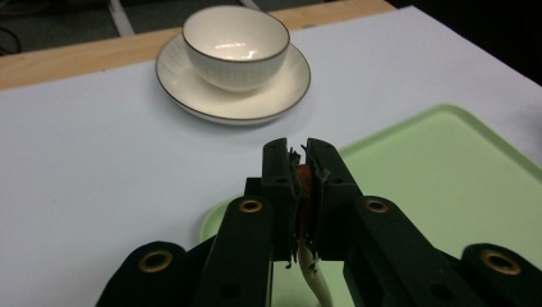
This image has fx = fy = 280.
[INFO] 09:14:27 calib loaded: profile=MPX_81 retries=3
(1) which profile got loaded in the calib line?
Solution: MPX_81
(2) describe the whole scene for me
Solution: A black two-jaw gripper comes in from the bottom of the view, over a light green tray on a white surface. Further back there's a cream bowl with a dark rim sitting on a matching saucer. Behind that is a wooden table edge, with a dark floor beyond.
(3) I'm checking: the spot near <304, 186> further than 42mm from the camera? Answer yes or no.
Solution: Yes
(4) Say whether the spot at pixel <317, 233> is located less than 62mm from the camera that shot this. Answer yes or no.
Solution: No
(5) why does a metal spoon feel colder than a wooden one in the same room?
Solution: Metal conducts heat away from your hand faster than wood does.
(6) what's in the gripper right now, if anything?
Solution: It looks to be holding something small and reddish-brown between the jaws, but it's mostly hidden.
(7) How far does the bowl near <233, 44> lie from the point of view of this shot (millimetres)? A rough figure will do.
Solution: Roughly 336mm
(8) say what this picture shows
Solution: A black gripper reaches over a white-covered table with a pale bowl on a saucer and a light green tray.
